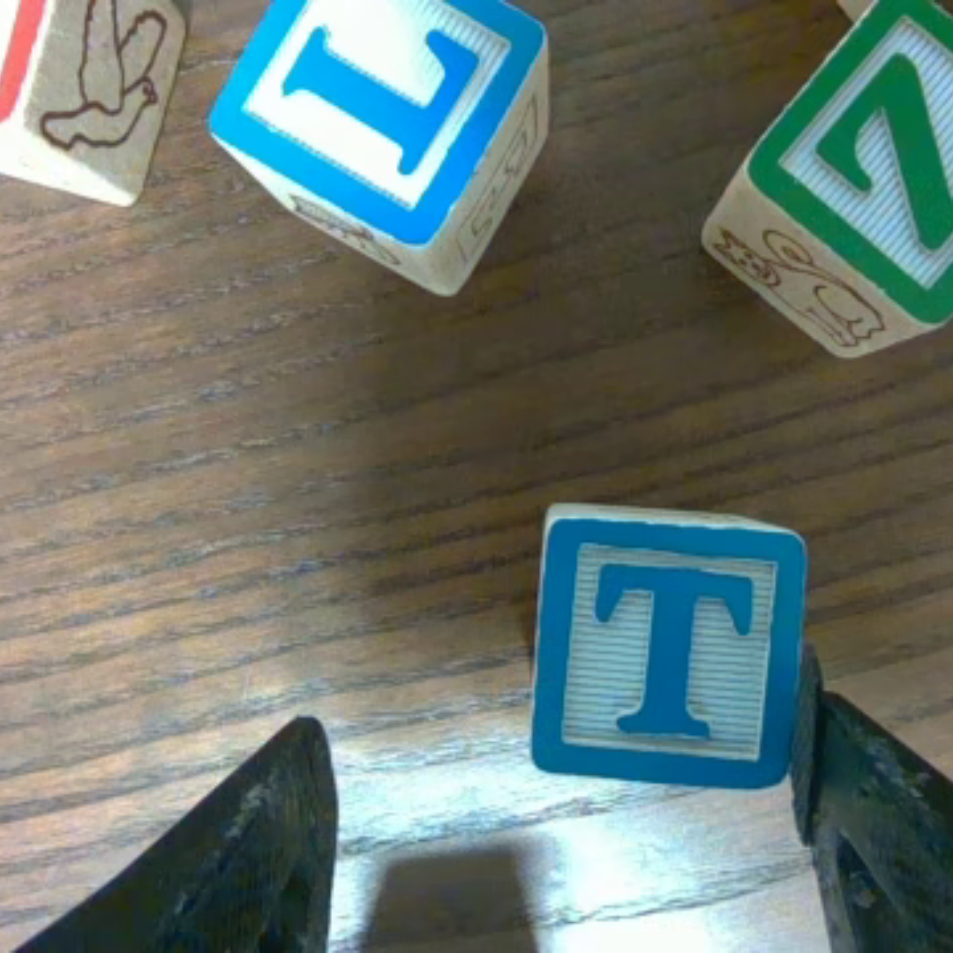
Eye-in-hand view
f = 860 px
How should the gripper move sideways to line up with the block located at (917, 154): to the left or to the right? right
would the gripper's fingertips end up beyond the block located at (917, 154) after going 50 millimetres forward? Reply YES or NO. YES
